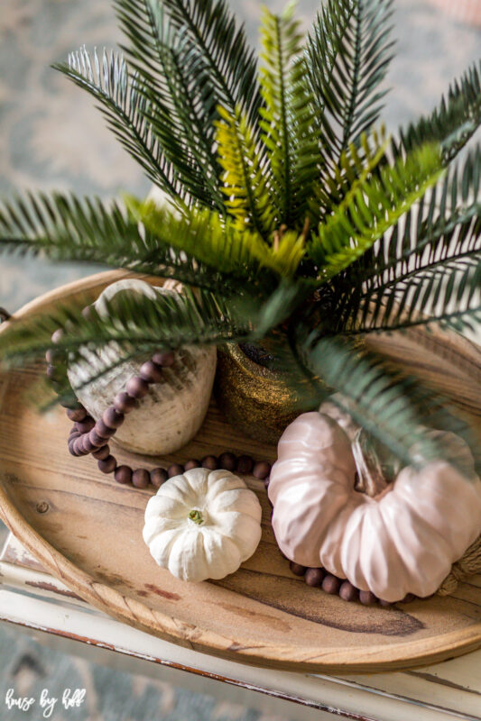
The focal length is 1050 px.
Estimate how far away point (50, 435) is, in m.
0.836
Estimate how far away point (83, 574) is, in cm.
76.2
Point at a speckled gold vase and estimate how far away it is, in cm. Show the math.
Pixel: (253, 396)
Edges: (218, 349), (282, 433)
Apparent size = sqrt((282 - 218)**2 + (433 - 349)**2) = 106 px
Actual size ~ 7.8 cm
Distance = focal length * actual size / apparent size = 1050 * 7.8 / 106 = 77.3 cm
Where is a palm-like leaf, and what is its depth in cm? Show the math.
Pixel: (222, 242)
Edges: (130, 208), (296, 266)
Apparent size = sqrt((296 - 130)**2 + (266 - 208)**2) = 176 px
Actual size ~ 10.8 cm
Distance = focal length * actual size / apparent size = 1050 * 10.8 / 176 = 64.4 cm
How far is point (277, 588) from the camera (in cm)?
76.6
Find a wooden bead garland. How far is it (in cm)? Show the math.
Pixel: (141, 477)
Edges: (46, 358), (409, 601)
Apparent size = sqrt((409 - 46)**2 + (601 - 358)**2) = 437 px
Actual size ~ 31.9 cm
Distance = focal length * actual size / apparent size = 1050 * 31.9 / 437 = 76.6 cm
